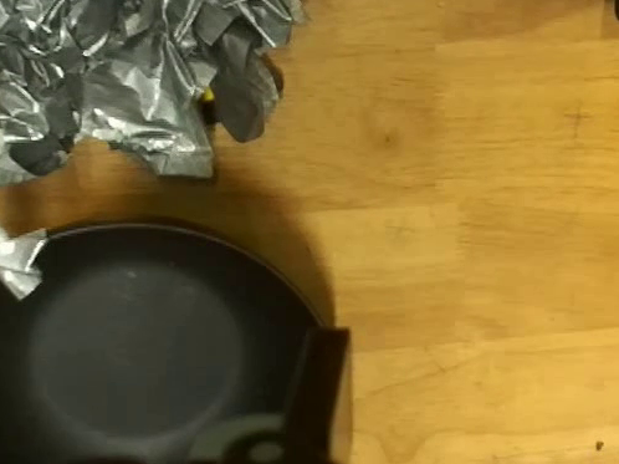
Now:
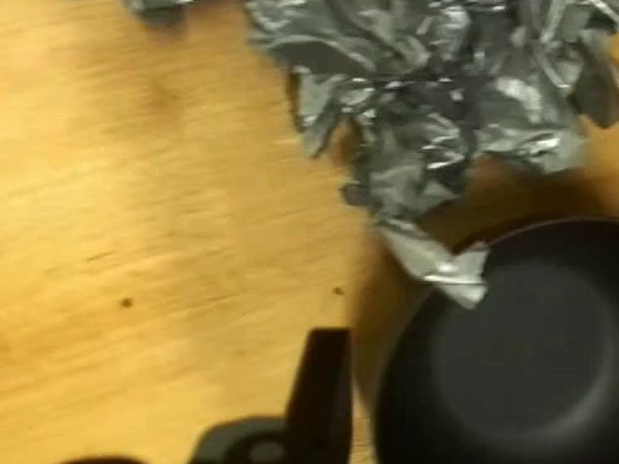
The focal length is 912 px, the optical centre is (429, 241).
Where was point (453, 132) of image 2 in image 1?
[34, 107]
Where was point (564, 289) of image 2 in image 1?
[197, 300]
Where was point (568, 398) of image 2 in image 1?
[188, 413]
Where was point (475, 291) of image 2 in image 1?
[25, 281]
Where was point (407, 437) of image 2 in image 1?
out of view
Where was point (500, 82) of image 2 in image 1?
[115, 67]
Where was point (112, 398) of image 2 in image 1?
out of view
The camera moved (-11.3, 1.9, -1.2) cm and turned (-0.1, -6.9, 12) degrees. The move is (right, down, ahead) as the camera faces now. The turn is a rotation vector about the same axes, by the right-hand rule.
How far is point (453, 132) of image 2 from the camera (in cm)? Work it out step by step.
In image 1: (34, 107)
Lens distortion: small
Corrected for the turn = (34, 107) rotated by (0.1, 6.9, -12) degrees = (140, 182)
Shift in x = 140 − 453 = -313 px
Pixels from centre = 140 − 429 = -289 px
Depth = (focal length × move right − pixels from centre × move ahead) ÷ shift = (912 × (-11.3) − (-289) × (-1.2)) ÷ (-313) = (-10305.6 − 346.8) ÷ (-313) = -10652.4 ÷ (-313) = 34.0 cm
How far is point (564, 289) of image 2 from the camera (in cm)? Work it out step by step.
In image 1: (197, 300)
Lens distortion: small
Corrected for the turn = (197, 300) rotated by (0.1, 6.9, -12) degrees = (327, 332)
Shift in x = 327 − 564 = -237 px
Pixels from centre = 327 − 429 = -102 px
Depth = (focal length × move right − pixels from centre × move ahead) ÷ shift = (912 × (-11.3) − (-102) × (-1.2)) ÷ (-237) = (-10305.6 − 122.4) ÷ (-237) = -10428 ÷ (-237) = 44.0 cm
